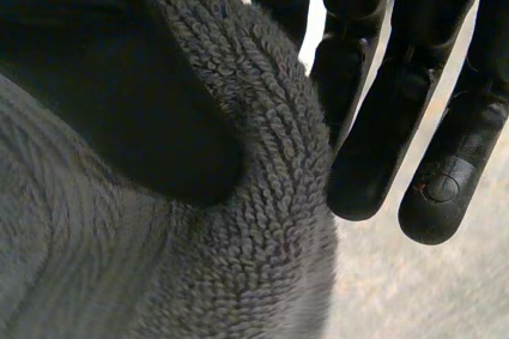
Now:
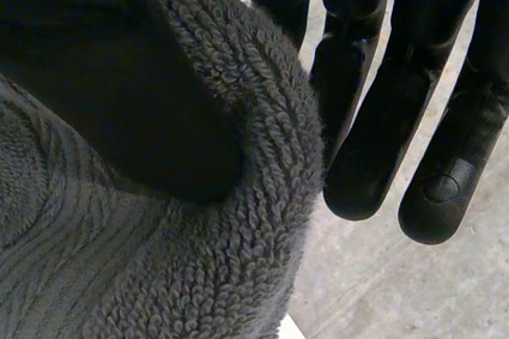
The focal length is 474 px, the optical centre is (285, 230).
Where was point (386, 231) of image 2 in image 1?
[429, 298]
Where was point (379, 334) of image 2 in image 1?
out of view
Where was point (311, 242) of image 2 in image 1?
[352, 301]
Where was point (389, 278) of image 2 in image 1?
out of view
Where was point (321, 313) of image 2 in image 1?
out of view
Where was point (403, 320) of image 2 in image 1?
out of view
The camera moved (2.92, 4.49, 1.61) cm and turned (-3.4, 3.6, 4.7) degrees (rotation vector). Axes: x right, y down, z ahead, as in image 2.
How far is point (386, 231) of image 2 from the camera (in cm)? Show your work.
Same point in image 1: (429, 298)
Lens distortion: small
Without the rotation = (429, 298) rotated by (3.4, -3.6, -4.7) degrees = (400, 258)
Disparity in y = 258 - 231 = 27 px
Pixels from centre = 258 - 230 = 28 px
Depth = (focal length * move down - pixels from centre * move ahead) / disparity = (474 * 4.49 - 28 * 1.61) / 27 = (2128.26 - 45.08) / 27 = 2083.18 / 27 = 77.2 cm
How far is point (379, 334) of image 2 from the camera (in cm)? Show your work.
Same point in image 1: out of view, so can't triangulate
Depth by eye: about 73.7 cm
